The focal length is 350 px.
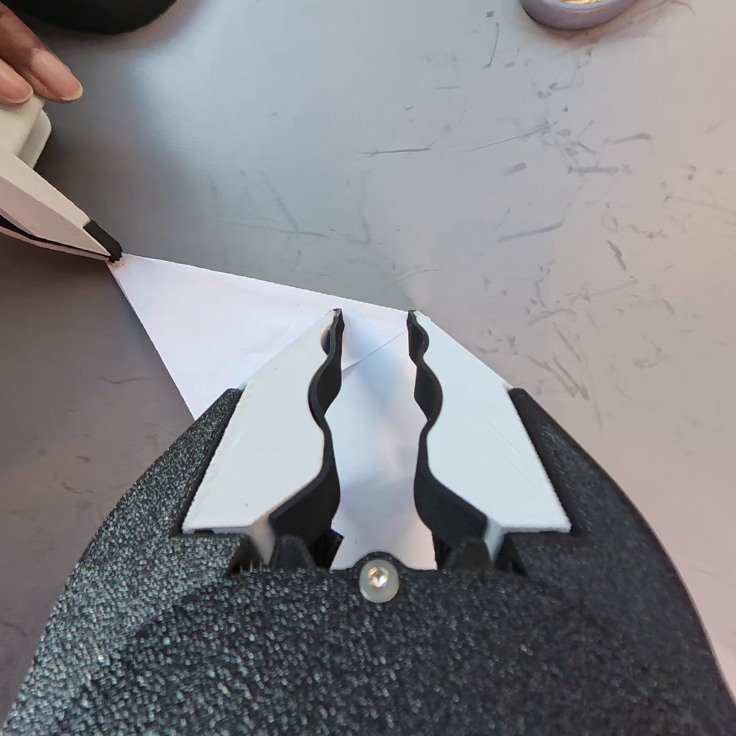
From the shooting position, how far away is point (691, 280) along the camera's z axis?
0.14 metres

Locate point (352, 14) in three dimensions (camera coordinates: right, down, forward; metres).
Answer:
(-0.007, -0.161, 0.153)

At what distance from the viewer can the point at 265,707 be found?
42 millimetres

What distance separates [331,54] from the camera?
154 millimetres

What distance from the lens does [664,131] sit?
0.477ft

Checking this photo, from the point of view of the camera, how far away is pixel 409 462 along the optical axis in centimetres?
15.3

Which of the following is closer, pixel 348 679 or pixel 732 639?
pixel 348 679

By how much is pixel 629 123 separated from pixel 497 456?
0.17 m

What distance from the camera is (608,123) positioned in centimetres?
14.7

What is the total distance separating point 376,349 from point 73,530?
15.6cm

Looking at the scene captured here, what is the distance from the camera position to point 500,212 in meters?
0.15

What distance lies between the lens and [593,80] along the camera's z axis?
14.7 cm

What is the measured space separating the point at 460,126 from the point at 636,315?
0.372 ft

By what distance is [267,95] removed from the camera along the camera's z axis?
0.16m

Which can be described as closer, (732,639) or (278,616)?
(278,616)

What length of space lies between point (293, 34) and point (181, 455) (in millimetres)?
187

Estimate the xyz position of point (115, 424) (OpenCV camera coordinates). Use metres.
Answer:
(-0.112, 0.025, 0.161)

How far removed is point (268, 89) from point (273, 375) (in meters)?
0.14

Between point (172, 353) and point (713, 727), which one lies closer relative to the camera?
point (713, 727)

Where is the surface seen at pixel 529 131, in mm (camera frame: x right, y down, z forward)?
(72, -105, 149)

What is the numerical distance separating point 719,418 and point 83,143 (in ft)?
1.01
